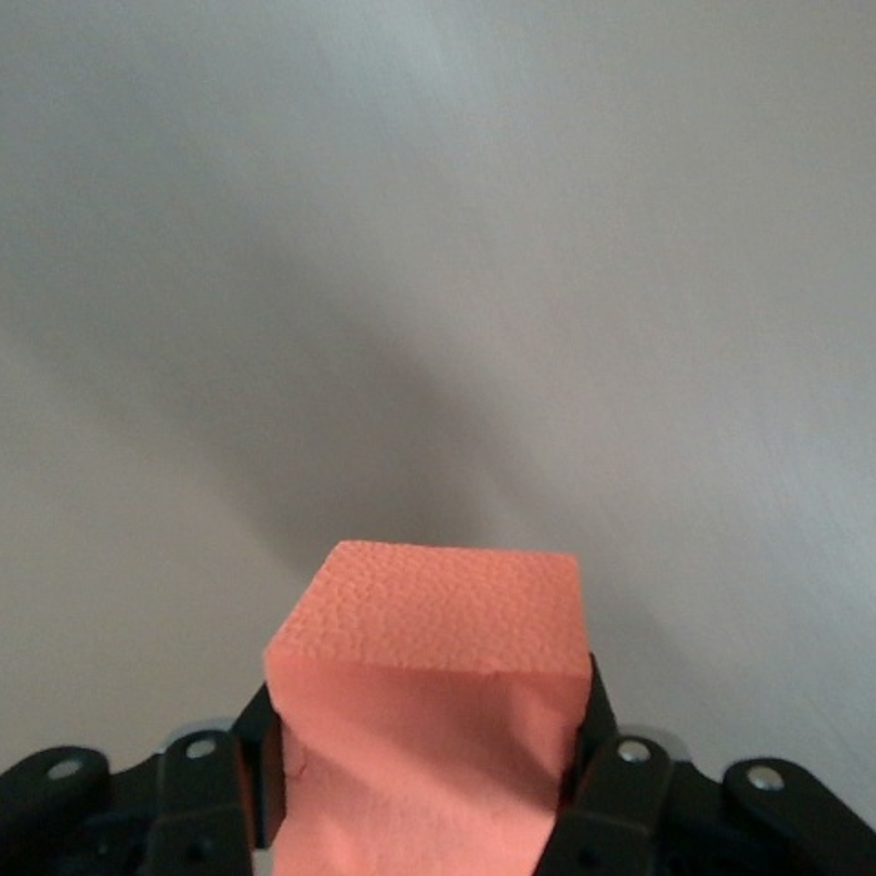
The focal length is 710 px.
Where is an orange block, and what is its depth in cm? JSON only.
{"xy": [431, 667], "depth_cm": 12.5}
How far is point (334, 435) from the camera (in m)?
0.251
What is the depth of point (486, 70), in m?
0.224
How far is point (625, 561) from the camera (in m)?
0.246
